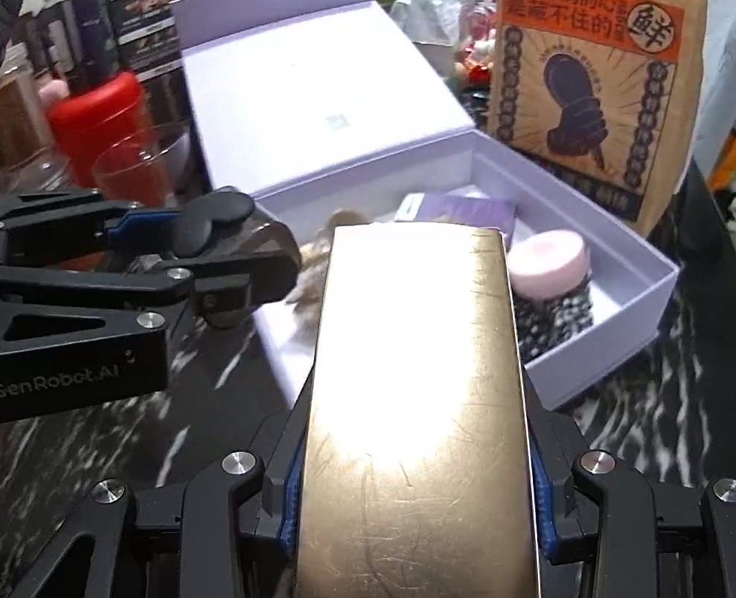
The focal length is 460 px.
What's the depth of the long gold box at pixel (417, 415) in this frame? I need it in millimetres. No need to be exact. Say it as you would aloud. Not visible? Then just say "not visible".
Eighty-nine millimetres

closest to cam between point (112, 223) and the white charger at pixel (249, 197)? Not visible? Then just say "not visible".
not visible

